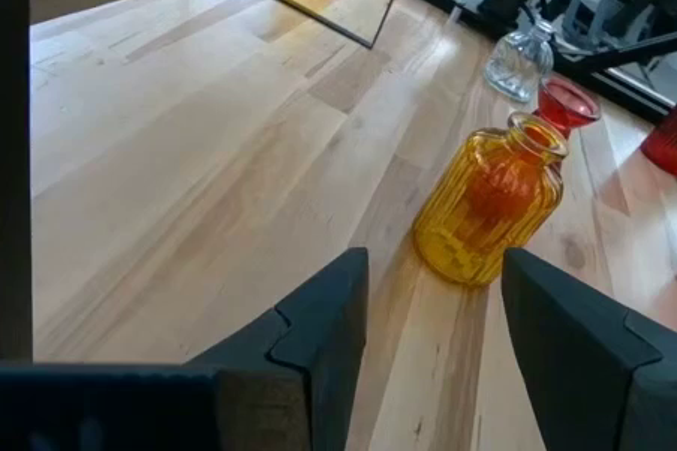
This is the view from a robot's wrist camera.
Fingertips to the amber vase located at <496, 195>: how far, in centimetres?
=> Approximately 14.6cm.
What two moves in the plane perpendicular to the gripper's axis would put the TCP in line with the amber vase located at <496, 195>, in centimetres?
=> Right by 3.9cm / down by 3.5cm.
